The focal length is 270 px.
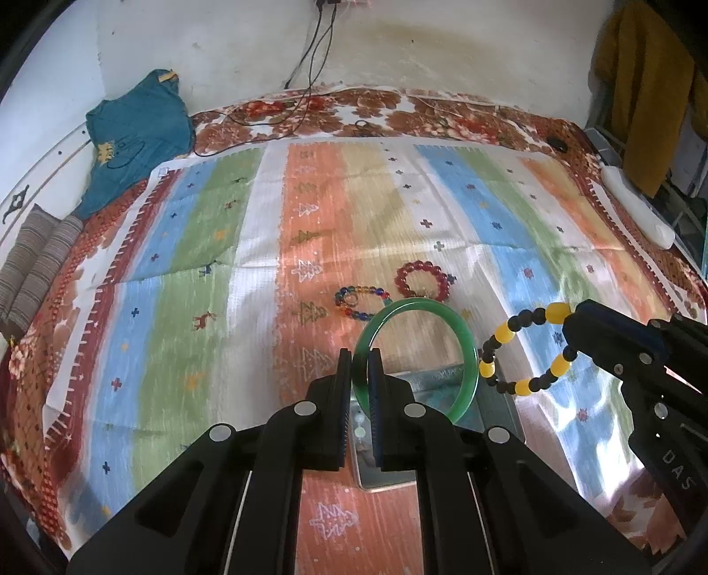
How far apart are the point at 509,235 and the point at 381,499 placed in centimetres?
44.3

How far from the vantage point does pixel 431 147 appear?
2.054 feet

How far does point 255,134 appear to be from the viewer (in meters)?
0.64

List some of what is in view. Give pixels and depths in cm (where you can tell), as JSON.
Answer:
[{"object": "floral sheet", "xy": [398, 111], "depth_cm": 72.2}, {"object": "striped cloth", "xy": [199, 266], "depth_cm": 35.3}, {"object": "red bead bracelet", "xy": [423, 281]}, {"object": "shiny box", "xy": [500, 398]}, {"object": "multicoloured bead bracelet", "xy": [361, 303]}, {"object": "blue garment", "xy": [133, 142]}]

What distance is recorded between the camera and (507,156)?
0.65 metres

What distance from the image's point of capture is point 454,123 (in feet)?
2.34

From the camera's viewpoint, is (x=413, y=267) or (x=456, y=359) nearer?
(x=456, y=359)

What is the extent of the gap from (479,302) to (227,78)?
1045 millimetres

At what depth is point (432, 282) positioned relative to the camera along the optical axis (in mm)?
354

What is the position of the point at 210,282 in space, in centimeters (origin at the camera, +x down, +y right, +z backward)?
(-1.3, -20.4, -33.6)

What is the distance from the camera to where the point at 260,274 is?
35.2cm

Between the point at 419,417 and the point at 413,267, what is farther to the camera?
the point at 413,267

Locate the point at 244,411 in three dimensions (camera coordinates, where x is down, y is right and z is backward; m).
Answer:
(0.121, -0.115, -0.238)

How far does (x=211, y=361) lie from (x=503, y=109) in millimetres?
1201

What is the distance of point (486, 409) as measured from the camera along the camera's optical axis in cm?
22.4

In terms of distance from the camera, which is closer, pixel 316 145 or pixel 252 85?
pixel 316 145

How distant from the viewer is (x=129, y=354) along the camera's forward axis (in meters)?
0.26

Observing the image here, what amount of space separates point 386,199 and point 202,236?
32.5 cm
